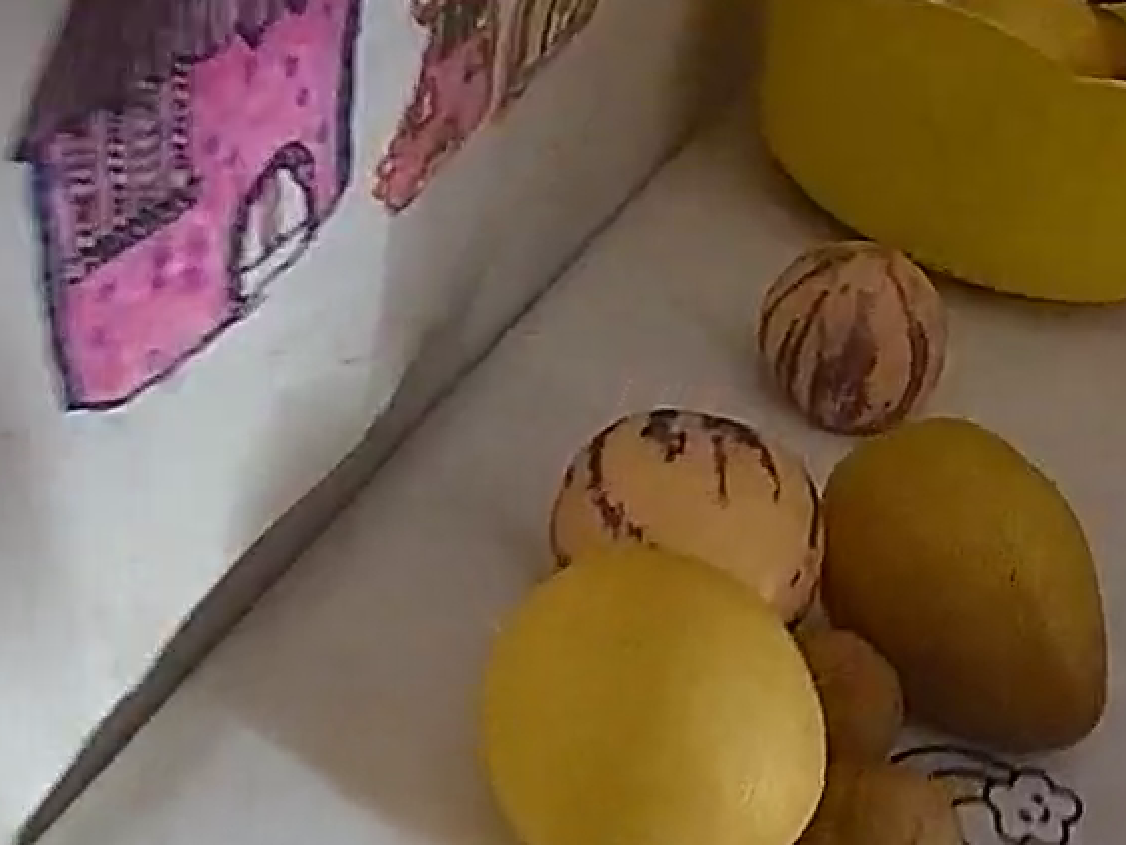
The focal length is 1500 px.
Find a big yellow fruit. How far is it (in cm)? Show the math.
Position in the image: (650, 723)
Endpoints: (511, 824), (790, 638)
Apparent span = sqrt((790 - 511)**2 + (824 - 638)**2) = 335 px
Actual span ~ 5.3 cm
Distance = focal length * actual span / apparent span = 1500 * 5.3 / 335 = 23.7 cm
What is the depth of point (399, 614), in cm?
28.7
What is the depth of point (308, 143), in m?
0.222
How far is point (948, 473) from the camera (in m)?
0.286
